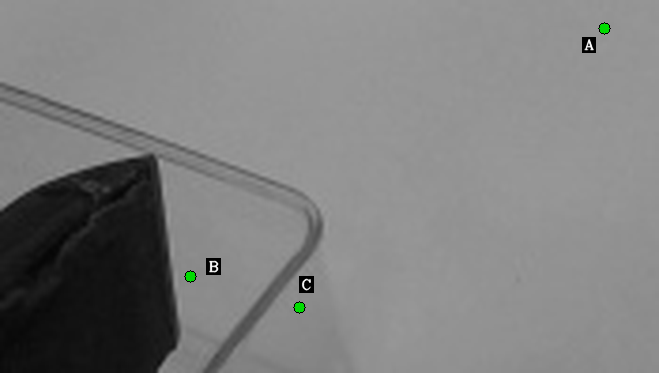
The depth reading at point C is 0.236m.
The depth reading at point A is 0.296m.
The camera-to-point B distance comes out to 0.252m.
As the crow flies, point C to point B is 0.036m.
